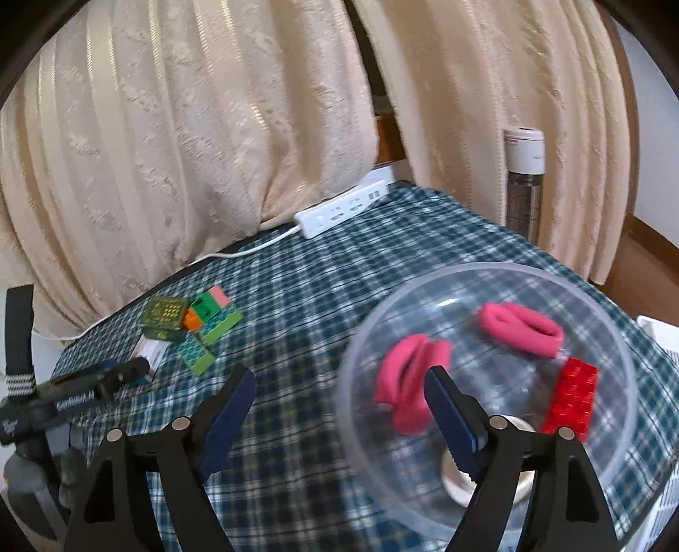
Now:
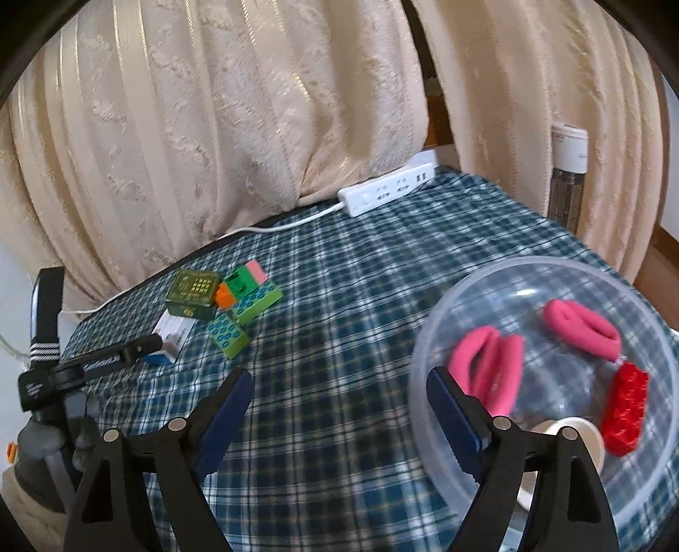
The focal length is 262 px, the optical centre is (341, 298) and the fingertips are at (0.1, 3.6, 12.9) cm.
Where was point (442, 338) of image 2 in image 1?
[377, 347]
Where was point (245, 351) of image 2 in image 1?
[211, 368]
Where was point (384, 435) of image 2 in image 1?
[323, 436]
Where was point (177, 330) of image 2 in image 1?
[152, 352]
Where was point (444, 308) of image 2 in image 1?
[376, 319]
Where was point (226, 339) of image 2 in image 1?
[193, 358]
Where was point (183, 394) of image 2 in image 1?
[159, 409]
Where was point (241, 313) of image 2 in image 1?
[206, 334]
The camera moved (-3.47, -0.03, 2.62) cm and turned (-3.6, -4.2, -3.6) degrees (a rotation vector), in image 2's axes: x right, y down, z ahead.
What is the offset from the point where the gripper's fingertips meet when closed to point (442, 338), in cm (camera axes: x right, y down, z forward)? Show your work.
In image 1: (377, 347)
Lens distortion: too large to triangulate
Depth by eye ≈ 17.6 cm
Right of the camera ≈ 7.3 cm
Down from the camera ≈ 2.8 cm
From the fingertips = (right, down, depth) - fingertips = (7.3, 2.8, 17.6) - (0.1, 3.6, 12.9) = (7.2, -0.8, 4.7) cm
Between the fingers? no
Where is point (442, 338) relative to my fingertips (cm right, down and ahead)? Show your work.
In image 1: (377, 347)
Lens distortion: too large to triangulate
Depth by eye ≈ 17.6 cm
Right of the camera ≈ 7.2 cm
Down from the camera ≈ 2.8 cm
From the fingertips = (right, down, depth) - fingertips = (7.2, 2.8, 17.6) - (0.1, 3.6, 12.9) = (7.1, -0.8, 4.7) cm
Between the fingers? no
